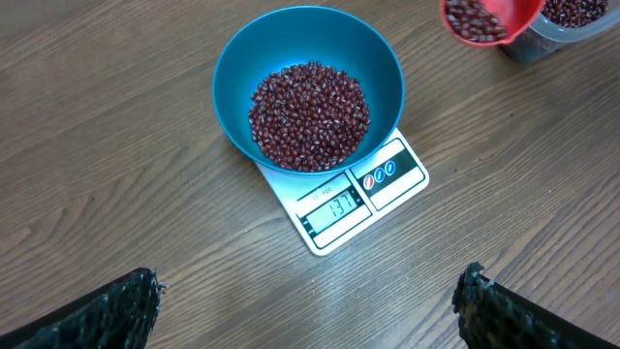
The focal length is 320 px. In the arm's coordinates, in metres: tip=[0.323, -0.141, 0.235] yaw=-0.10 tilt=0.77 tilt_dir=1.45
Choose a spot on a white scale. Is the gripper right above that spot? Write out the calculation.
White scale: at (334, 204)
Where the gripper would land: (304, 281)
Gap right in the image ≈ 0.031 m
Gap up in the image ≈ 0.076 m
Image right, in the arm's axes = (cos(yaw), sin(yaw)) = (cos(-0.10), sin(-0.10)) = (0.995, -0.100)
Image up, in the arm's axes = (-sin(yaw), cos(yaw)) = (0.100, 0.995)
Move = gap right * image right + gap up * image up = 0.031 * (0.995, -0.100) + 0.076 * (0.100, 0.995) = (0.038, 0.073) m
Goal = tip + move = (0.323, -0.141) + (0.038, 0.073) = (0.361, -0.068) m
Length of the move = sqrt(0.038^2 + 0.073^2) = 0.082 m
Lined up (within 0.02 m)? 0.082 >= 0.02, so no
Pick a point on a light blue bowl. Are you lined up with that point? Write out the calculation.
Light blue bowl: at (300, 34)
Where the gripper would land: (304, 281)
Gap right in the image ≈ -0.008 m
Gap up in the image ≈ 0.239 m
Image right, in the arm's axes = (cos(yaw), sin(yaw)) = (cos(-0.10), sin(-0.10)) = (0.995, -0.100)
Image up, in the arm's axes = (-sin(yaw), cos(yaw)) = (0.100, 0.995)
Move = gap right * image right + gap up * image up = -0.008 * (0.995, -0.100) + 0.239 * (0.100, 0.995) = (0.016, 0.239) m
Goal = tip + move = (0.323, -0.141) + (0.016, 0.239) = (0.339, 0.098) m
Length of the move = sqrt(0.016^2 + 0.239^2) = 0.240 m
Lined up (within 0.02 m)? 0.240 >= 0.02, so no
